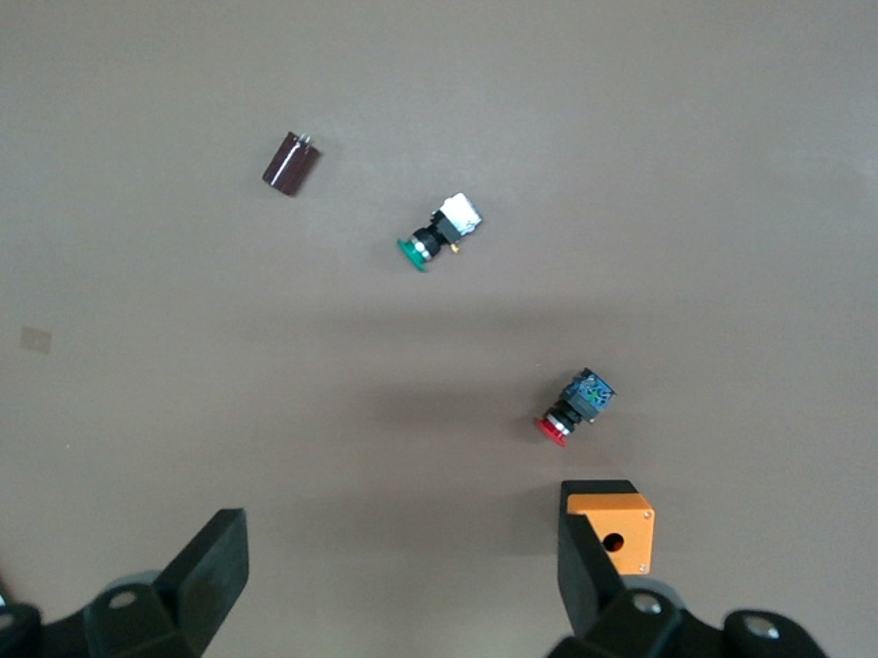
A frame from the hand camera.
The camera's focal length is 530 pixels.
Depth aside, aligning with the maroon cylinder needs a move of 0.118 m to the left and 0.180 m up.
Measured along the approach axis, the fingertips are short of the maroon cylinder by 0.342 m.
